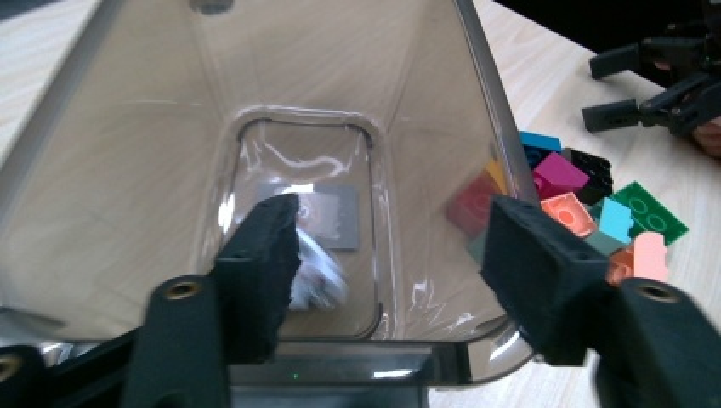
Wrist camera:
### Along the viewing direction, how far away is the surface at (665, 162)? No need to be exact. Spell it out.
three hundred thirty-four millimetres

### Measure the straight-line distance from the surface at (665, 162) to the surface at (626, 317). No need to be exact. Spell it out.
three hundred sixty-four millimetres

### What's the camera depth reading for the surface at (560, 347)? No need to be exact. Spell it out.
seventy-four millimetres

